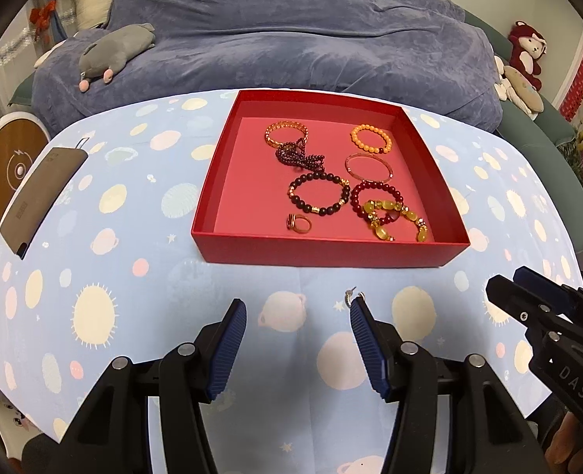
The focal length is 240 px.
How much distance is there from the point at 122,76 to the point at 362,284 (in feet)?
3.449

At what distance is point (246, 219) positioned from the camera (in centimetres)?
23.3

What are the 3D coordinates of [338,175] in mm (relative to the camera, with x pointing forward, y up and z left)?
(274, 73, -55)

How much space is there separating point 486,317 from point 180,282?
324 mm

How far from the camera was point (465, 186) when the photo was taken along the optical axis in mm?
294

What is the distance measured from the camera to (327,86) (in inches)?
28.26

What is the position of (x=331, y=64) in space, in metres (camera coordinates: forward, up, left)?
(0.670, 0.598, -0.134)

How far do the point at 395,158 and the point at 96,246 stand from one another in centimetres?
39.7

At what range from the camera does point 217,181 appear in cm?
22.6

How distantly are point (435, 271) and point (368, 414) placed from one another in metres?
0.158

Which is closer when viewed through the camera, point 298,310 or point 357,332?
point 357,332

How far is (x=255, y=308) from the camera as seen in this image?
191mm

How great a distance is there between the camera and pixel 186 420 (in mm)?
45

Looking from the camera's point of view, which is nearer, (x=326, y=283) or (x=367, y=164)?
(x=326, y=283)

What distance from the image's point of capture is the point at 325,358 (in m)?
0.173

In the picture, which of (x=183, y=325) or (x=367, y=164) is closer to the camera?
(x=183, y=325)

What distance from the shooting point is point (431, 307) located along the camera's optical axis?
20.1 centimetres
